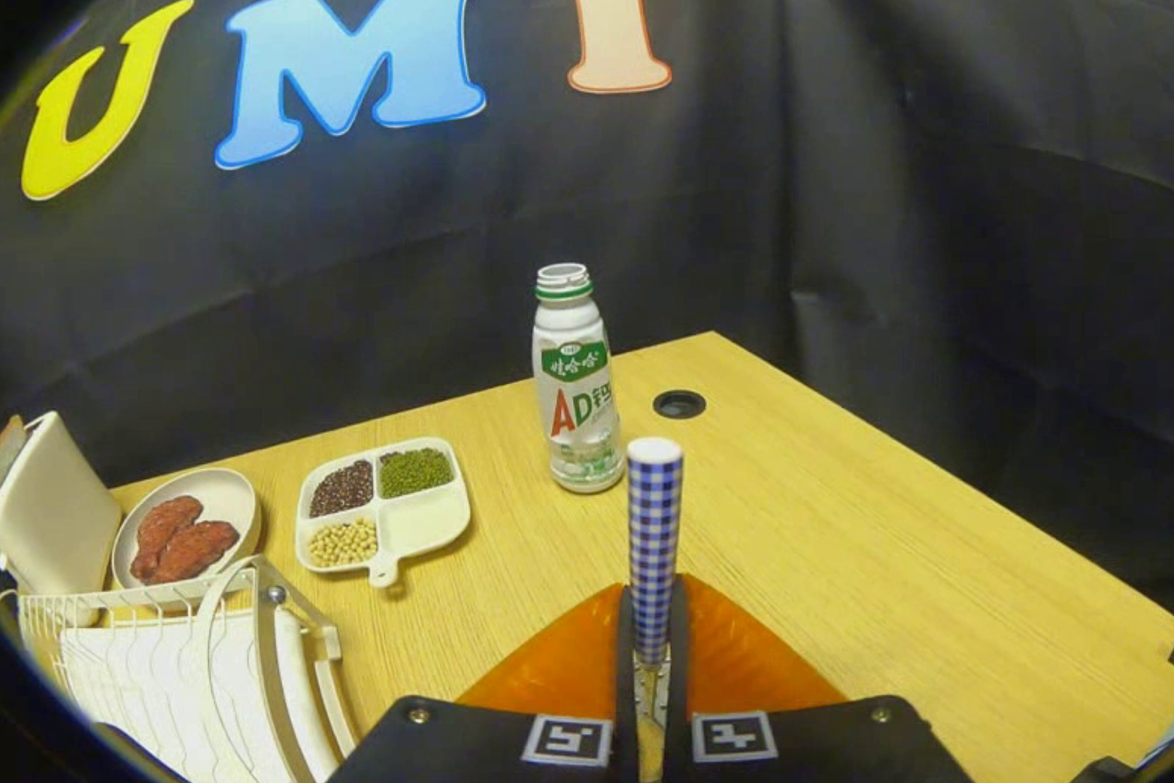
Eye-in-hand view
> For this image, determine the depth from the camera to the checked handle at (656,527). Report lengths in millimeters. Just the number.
104
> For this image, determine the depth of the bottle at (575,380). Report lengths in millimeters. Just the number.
339
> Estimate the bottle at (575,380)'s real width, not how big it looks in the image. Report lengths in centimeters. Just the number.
5.3
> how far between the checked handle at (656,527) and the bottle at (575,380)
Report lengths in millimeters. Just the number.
246
